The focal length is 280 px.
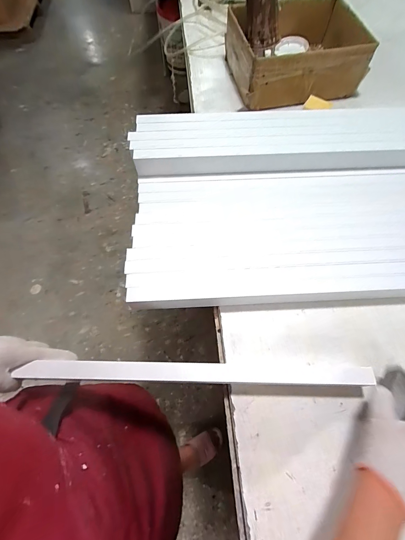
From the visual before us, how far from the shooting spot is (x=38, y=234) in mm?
1598

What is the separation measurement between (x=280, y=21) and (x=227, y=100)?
277mm

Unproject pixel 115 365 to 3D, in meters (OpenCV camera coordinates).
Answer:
(-0.130, 0.143, 0.422)

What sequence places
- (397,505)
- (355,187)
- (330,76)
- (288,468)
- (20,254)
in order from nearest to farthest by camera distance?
(397,505) < (288,468) < (355,187) < (330,76) < (20,254)

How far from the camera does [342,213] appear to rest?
0.522 metres

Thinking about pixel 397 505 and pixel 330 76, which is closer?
pixel 397 505

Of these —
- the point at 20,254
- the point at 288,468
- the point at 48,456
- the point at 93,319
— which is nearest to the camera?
the point at 48,456

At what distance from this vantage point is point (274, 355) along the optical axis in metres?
0.470

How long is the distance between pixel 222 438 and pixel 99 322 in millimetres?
766

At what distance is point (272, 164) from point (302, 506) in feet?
1.875

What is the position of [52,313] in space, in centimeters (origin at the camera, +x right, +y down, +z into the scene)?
(-74.0, 21.5, 140.0)

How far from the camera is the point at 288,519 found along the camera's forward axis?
0.379m

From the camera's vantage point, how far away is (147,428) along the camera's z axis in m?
0.569

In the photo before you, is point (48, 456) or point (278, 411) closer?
point (48, 456)

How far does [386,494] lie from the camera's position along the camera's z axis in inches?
11.40

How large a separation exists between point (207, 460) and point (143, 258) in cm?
98.8

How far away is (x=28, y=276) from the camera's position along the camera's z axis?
1.480m

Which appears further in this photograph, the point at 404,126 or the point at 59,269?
the point at 59,269

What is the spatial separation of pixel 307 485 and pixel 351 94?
89.5 centimetres

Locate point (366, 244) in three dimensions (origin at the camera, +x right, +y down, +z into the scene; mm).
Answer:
(300, -46, 496)

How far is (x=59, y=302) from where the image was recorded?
4.654ft

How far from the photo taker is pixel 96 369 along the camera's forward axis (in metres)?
0.421

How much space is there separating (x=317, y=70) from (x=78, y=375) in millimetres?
828
